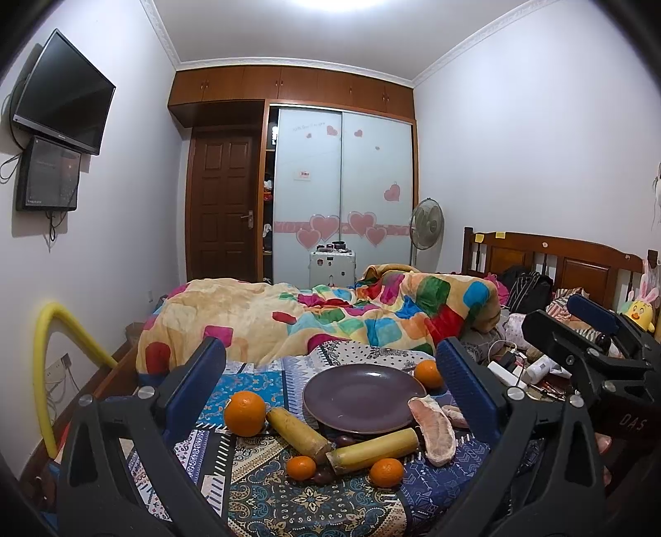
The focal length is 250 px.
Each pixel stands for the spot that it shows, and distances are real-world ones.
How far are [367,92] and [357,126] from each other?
44.0 cm

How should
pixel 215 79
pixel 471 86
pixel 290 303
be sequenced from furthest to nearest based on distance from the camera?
pixel 215 79
pixel 471 86
pixel 290 303

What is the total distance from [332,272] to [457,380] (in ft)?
6.207

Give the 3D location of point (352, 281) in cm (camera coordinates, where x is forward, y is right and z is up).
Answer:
(199.1, 16.3, -11.5)

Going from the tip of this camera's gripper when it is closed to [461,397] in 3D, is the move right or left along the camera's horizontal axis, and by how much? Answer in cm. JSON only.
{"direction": "right", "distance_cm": 5.2}

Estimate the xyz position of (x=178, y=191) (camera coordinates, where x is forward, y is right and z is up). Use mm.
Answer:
(2441, -1754, 853)

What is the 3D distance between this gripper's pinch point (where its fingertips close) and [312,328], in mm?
577

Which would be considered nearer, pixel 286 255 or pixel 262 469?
pixel 262 469

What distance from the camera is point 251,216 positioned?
268.5cm

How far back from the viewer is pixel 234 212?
2641 mm

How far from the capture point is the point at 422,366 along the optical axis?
40.3 cm

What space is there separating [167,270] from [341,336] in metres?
2.301

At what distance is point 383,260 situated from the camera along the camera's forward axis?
8.044ft

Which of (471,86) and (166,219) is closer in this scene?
(471,86)

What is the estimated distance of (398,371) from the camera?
1.414 feet

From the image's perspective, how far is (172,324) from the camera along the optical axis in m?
0.676

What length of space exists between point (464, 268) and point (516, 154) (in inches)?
37.16

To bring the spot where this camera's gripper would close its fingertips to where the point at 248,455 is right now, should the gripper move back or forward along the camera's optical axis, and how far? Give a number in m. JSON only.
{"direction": "forward", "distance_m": 0.110}

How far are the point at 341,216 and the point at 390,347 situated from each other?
1753 mm

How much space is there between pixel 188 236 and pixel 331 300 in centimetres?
218.7

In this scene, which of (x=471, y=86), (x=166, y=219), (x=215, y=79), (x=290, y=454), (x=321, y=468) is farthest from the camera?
(x=166, y=219)

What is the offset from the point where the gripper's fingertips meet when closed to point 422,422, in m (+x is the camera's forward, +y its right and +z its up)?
(0.137, 0.118, -0.167)

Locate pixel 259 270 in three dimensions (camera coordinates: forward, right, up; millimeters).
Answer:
(2185, -633, -39)

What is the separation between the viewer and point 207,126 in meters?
2.384

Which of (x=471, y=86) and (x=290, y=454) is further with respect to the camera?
(x=471, y=86)

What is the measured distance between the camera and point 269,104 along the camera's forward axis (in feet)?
6.446

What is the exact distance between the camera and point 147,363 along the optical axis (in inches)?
22.52
